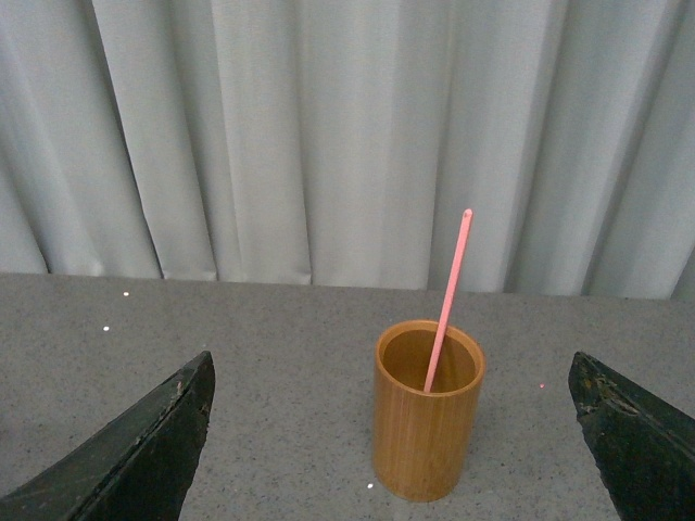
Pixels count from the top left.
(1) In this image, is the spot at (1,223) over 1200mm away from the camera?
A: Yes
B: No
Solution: B
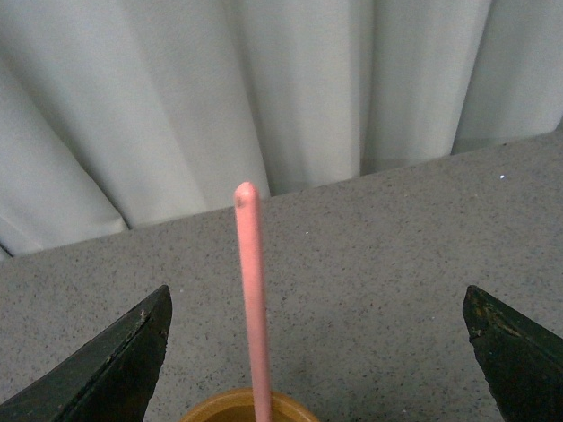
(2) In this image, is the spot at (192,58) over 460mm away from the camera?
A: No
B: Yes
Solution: A
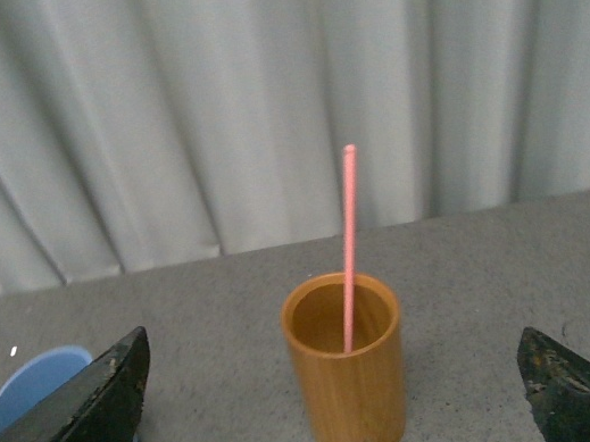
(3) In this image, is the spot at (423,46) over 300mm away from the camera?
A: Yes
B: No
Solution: A
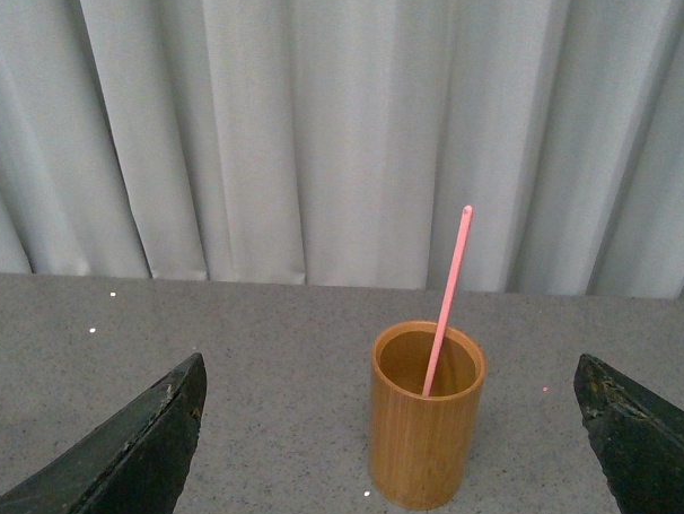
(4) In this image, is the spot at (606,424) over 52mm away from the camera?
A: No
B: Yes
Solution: B
